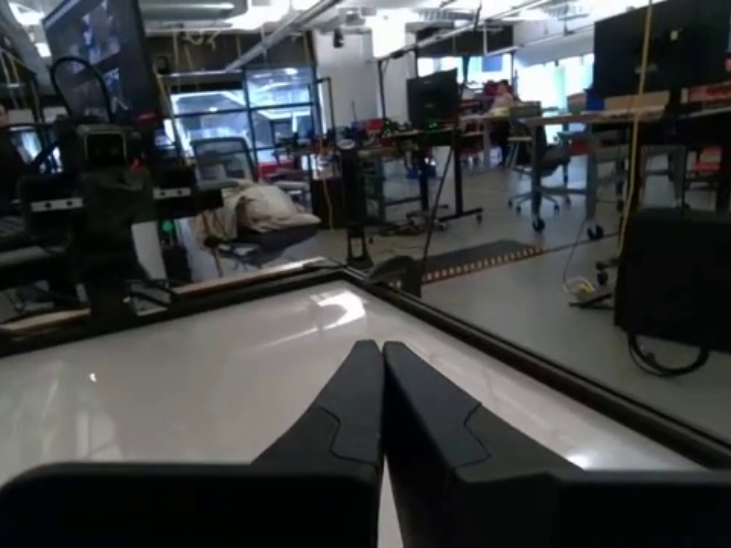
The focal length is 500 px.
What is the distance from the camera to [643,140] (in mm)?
2642

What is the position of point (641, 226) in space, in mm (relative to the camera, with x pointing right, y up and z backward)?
(1182, 206, -2209)

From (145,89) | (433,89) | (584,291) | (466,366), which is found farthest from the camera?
(433,89)

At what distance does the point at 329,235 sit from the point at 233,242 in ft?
5.53

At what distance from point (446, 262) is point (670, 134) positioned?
59.63 inches

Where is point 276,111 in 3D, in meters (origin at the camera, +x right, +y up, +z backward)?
(-0.960, 1.730, -5.223)

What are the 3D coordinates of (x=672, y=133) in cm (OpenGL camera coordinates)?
(152.5, 70.4, -257.3)

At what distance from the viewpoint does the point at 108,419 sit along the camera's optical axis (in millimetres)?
464

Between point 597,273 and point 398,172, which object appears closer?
point 597,273

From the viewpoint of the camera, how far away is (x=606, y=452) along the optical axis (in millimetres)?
371

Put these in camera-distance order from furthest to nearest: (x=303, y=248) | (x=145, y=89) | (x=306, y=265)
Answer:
(x=303, y=248)
(x=145, y=89)
(x=306, y=265)

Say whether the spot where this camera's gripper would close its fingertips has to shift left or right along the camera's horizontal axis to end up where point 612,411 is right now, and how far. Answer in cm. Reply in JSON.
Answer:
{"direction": "right", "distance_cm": 19.6}

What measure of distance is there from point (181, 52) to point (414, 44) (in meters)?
2.46

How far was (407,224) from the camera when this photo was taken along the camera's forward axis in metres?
4.35

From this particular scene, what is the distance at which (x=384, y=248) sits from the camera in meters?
3.93

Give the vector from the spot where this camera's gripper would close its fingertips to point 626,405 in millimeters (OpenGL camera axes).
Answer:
(205, -86, -298)

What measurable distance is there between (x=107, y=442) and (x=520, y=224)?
14.285 feet

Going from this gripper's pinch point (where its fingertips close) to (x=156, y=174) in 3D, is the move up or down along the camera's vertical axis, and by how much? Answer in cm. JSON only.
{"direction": "up", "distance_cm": 13.8}

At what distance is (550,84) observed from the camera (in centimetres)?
509.8

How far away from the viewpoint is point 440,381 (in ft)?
0.28

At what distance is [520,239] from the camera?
3.96 m

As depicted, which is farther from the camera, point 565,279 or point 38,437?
point 565,279

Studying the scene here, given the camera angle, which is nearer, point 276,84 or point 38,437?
point 38,437

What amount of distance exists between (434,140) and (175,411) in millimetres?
3969

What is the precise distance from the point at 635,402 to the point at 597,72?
120.22 inches

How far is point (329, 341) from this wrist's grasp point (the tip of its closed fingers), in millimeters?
492

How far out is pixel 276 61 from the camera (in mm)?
5285
